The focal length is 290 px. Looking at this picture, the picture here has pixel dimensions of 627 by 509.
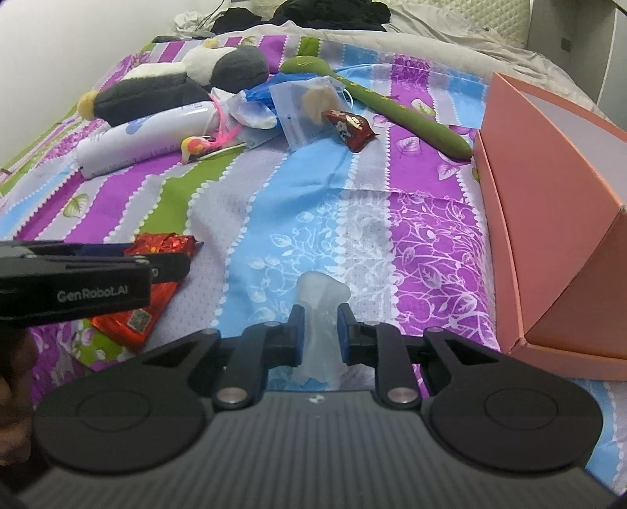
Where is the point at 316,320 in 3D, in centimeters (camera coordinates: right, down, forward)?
(-0.1, 3.7, 13.3)

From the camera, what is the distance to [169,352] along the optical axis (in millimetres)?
71

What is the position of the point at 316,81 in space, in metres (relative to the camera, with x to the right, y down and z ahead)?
(-0.003, -0.192, 0.312)

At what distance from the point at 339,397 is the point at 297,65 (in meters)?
0.586

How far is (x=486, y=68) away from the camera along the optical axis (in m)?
0.491

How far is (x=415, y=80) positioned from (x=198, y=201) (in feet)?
1.631

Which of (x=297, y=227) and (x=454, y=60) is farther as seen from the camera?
(x=454, y=60)

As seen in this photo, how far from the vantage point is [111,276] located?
3.83 inches

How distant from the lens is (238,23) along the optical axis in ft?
4.480

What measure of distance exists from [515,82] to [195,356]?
404 mm

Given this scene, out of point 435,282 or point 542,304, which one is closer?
point 542,304

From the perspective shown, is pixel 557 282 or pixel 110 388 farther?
pixel 557 282

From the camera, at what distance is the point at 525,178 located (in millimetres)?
162

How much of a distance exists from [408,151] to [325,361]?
0.281 meters

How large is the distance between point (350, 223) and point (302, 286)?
0.093 meters

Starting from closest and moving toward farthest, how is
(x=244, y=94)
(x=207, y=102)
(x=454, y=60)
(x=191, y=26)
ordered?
(x=244, y=94), (x=207, y=102), (x=454, y=60), (x=191, y=26)

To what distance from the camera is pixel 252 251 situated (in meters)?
0.207

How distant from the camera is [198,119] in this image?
32.6 cm

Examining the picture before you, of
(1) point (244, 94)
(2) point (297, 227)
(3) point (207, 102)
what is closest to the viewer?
(2) point (297, 227)

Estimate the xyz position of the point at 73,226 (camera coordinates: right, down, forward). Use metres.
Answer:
(-0.262, -0.017, 0.228)

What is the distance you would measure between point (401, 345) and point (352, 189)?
7.32 inches

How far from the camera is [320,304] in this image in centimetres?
13.9

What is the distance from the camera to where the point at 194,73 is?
0.363 meters
